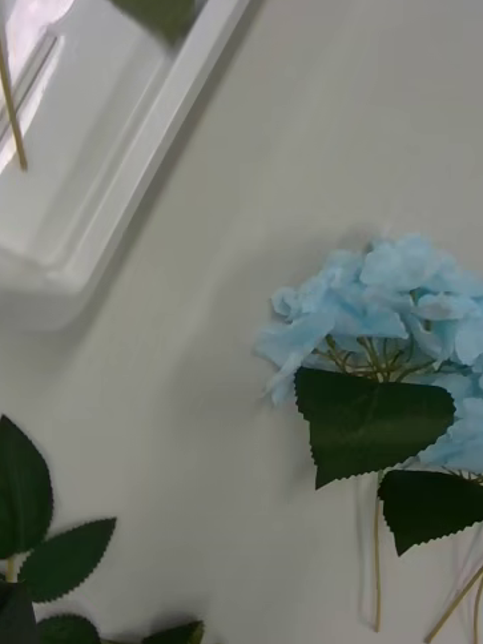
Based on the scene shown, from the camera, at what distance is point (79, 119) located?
0.280 meters

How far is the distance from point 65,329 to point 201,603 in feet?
0.637

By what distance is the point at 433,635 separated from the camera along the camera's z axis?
38.7 centimetres

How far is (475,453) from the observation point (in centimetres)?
31.2

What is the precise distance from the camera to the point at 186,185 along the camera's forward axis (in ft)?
0.996

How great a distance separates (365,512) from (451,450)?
3.20 inches

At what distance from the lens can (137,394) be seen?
1.007 ft

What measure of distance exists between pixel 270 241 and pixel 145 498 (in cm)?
17.3

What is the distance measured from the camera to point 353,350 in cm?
30.7

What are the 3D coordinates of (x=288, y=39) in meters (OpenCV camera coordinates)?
(0.028, -0.169, 0.313)

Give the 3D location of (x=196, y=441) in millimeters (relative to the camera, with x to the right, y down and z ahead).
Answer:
(-27, 73, 320)

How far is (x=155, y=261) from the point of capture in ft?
0.993

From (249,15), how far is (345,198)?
12.0 centimetres

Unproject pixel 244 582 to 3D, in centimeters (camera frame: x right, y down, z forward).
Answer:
(0.2, 17.1, 33.8)

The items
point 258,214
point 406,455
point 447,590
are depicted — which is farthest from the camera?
point 447,590

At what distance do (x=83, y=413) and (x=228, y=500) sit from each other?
10.6 centimetres

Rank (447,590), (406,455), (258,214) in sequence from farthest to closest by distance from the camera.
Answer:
(447,590), (258,214), (406,455)

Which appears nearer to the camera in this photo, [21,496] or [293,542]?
[21,496]

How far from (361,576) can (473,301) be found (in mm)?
211

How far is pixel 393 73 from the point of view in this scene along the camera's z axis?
33.4 centimetres

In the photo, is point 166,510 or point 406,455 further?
point 166,510

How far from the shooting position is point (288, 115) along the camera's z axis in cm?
31.7
